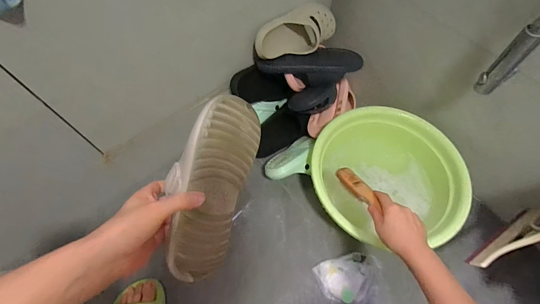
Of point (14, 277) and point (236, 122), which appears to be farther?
point (236, 122)

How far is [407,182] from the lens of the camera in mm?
743

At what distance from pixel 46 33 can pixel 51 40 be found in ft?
0.04

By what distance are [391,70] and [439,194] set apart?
1.121 feet

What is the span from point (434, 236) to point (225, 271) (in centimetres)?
49.0

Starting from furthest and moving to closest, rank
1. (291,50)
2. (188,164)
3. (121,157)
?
(291,50) → (121,157) → (188,164)

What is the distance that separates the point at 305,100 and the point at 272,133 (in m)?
0.16

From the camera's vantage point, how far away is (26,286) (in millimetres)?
232

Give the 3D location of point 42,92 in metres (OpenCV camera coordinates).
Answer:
(-0.370, -0.097, 0.449)

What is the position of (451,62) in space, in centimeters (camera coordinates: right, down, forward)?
(40.4, -20.0, 61.5)

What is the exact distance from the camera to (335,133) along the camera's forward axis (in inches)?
28.39

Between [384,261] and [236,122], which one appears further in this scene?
[384,261]

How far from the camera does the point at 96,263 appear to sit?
0.26 metres

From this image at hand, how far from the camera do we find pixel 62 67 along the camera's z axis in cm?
45.3

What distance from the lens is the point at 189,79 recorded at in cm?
65.4

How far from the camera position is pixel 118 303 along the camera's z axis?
0.61 m

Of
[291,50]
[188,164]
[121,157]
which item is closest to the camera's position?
[188,164]

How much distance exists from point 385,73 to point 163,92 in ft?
1.89

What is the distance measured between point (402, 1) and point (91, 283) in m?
0.76

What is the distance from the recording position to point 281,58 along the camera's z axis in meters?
0.70

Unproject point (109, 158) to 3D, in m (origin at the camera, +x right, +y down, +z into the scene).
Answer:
(-0.362, 0.015, 0.625)

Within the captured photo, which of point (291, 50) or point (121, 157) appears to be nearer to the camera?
point (121, 157)

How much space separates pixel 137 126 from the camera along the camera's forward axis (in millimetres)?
632
